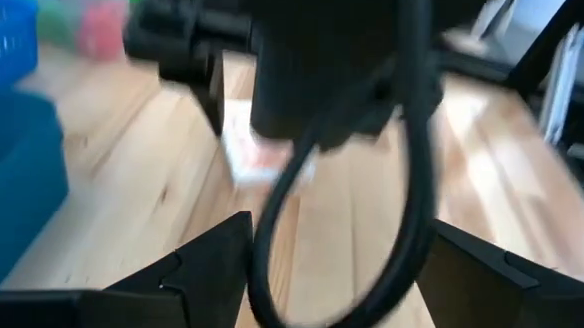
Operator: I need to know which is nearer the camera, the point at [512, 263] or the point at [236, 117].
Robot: point at [512, 263]
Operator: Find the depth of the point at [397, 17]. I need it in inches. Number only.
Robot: 2.9
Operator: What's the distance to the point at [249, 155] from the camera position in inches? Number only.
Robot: 10.4
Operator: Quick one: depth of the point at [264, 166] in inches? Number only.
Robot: 10.2
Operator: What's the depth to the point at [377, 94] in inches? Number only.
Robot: 4.7
